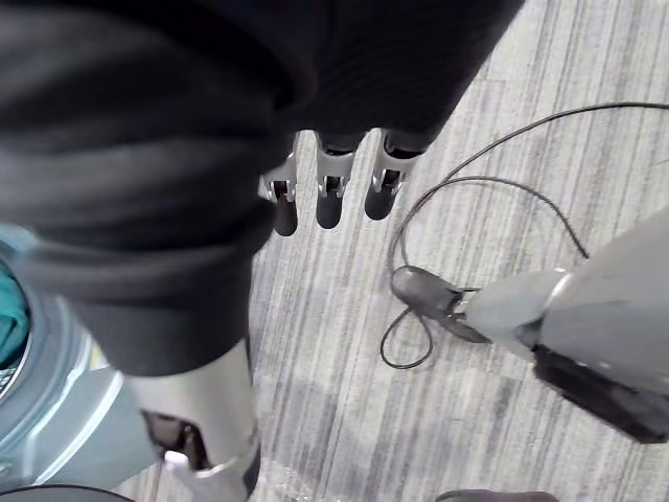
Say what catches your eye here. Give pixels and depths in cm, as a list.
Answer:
- grey metal washing machine [52,418]: 44.9 cm

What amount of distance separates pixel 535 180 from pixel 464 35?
1.927 ft

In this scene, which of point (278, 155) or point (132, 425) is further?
point (132, 425)

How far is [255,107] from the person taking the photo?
5.0 centimetres

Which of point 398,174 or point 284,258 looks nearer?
point 398,174

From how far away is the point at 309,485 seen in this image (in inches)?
24.23

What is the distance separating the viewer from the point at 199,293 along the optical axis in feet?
0.180

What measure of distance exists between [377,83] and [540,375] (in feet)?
0.725

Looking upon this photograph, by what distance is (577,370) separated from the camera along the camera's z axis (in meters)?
0.176

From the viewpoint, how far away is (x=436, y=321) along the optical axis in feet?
1.869

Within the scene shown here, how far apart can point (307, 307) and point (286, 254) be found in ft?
0.385

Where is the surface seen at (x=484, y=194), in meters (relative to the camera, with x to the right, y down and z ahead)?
(0.279, -0.126, 0.559)

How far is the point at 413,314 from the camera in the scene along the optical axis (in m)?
0.583

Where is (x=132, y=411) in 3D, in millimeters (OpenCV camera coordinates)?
(-350, 263, 574)

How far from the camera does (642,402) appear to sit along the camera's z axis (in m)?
0.152

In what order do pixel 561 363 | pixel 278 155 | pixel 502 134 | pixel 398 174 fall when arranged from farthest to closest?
pixel 502 134 > pixel 561 363 > pixel 398 174 > pixel 278 155

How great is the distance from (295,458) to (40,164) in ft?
2.315

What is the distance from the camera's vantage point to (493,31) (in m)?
0.063
